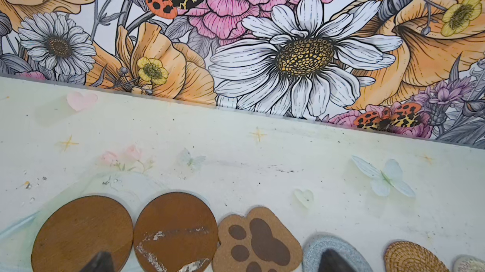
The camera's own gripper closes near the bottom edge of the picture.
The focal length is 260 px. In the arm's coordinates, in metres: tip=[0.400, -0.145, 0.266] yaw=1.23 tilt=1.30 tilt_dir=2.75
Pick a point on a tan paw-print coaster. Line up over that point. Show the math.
Tan paw-print coaster: at (256, 253)
Where the gripper would land: below the image
Error right in the image ≈ 0.106 m
Error up in the image ≈ 0.108 m
Image right, in the arm's axes = (cos(yaw), sin(yaw)) = (cos(1.23), sin(1.23)) = (0.334, 0.942)
Image up, in the arm's axes = (-sin(yaw), cos(yaw)) = (-0.942, 0.334)
Move = error right · image right + error up · image up = 0.106 · (0.334, 0.942) + 0.108 · (-0.942, 0.334) = (-0.066, 0.136) m
Goal = tip + move = (0.400, -0.145) + (-0.066, 0.136) = (0.334, -0.009) m
Distance to move = √((-0.066)² + 0.136²) = 0.151 m
Lined up before the move (within 0.02 m)? 0.151 ≥ 0.02, so no
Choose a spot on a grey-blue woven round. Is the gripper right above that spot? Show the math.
Grey-blue woven round: at (311, 264)
Where the gripper would land: below the image
Error right in the image ≈ 0.181 m
Error up in the image ≈ 0.098 m
Image right, in the arm's axes = (cos(yaw), sin(yaw)) = (cos(1.23), sin(1.23)) = (0.334, 0.942)
Image up, in the arm's axes = (-sin(yaw), cos(yaw)) = (-0.942, 0.334)
Move = error right · image right + error up · image up = 0.181 · (0.334, 0.942) + 0.098 · (-0.942, 0.334) = (-0.032, 0.203) m
Goal = tip + move = (0.400, -0.145) + (-0.032, 0.203) = (0.368, 0.058) m
Distance to move = √((-0.032)² + 0.203²) = 0.206 m
Lined up (within 0.02 m)? 0.206 ≥ 0.02, so no
